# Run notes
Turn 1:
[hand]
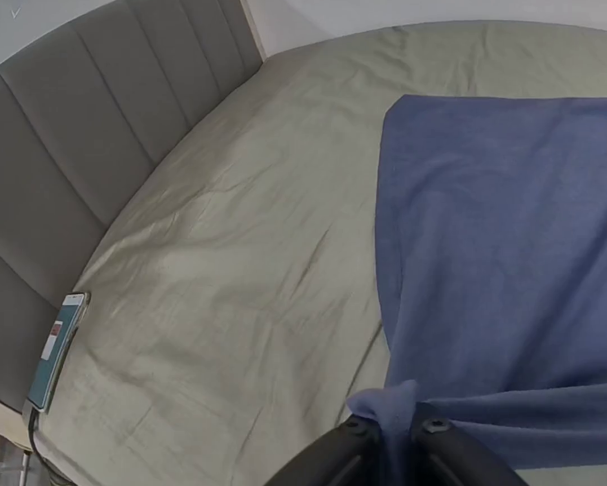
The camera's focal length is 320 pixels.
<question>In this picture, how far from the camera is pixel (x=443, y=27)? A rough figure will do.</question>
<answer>28 in.</answer>
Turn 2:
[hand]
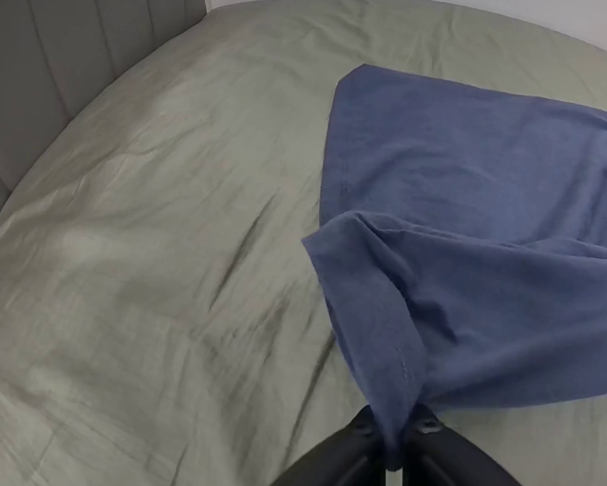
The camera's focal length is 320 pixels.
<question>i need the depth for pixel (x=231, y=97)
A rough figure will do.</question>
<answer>14 in.</answer>
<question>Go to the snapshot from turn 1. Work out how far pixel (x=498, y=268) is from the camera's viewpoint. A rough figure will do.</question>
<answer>7 in.</answer>
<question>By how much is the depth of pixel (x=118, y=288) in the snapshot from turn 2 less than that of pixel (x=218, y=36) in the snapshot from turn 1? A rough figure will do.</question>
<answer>22 in.</answer>
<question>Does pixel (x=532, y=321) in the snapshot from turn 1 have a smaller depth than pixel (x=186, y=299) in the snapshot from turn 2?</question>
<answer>Yes.</answer>
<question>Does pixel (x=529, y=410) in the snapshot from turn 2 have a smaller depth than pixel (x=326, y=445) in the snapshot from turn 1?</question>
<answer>No.</answer>
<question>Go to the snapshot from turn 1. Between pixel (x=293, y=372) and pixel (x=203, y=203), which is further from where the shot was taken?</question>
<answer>Pixel (x=203, y=203).</answer>
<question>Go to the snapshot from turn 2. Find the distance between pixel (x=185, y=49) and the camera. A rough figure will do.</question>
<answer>21 in.</answer>
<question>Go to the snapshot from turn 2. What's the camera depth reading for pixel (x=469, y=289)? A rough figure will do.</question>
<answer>6 in.</answer>
